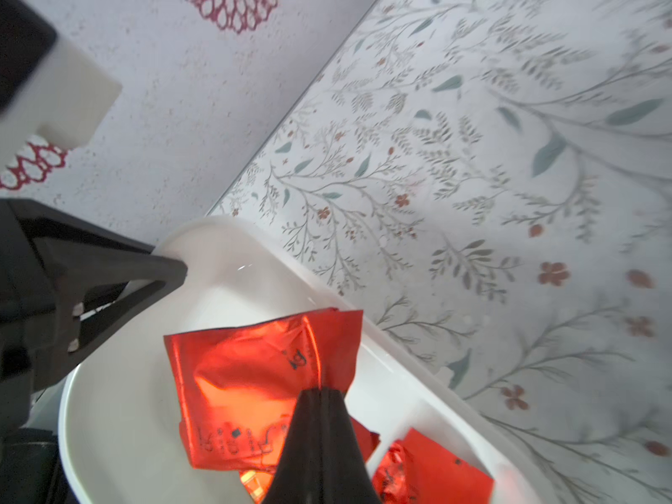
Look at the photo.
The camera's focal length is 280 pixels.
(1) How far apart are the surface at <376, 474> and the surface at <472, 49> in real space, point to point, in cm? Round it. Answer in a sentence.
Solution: The surface at <376, 474> and the surface at <472, 49> are 38 cm apart.
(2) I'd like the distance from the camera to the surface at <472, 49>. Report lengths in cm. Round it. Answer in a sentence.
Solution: The z-distance from the camera to the surface at <472, 49> is 31 cm.
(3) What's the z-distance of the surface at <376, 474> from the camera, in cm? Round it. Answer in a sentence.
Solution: The camera sees the surface at <376, 474> at a depth of 18 cm.
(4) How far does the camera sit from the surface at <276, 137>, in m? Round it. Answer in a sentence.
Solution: The depth of the surface at <276, 137> is 0.44 m.
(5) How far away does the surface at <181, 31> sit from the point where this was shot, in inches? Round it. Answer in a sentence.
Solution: In camera coordinates, the surface at <181, 31> has a depth of 15 in.
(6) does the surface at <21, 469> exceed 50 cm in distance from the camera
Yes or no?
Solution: No
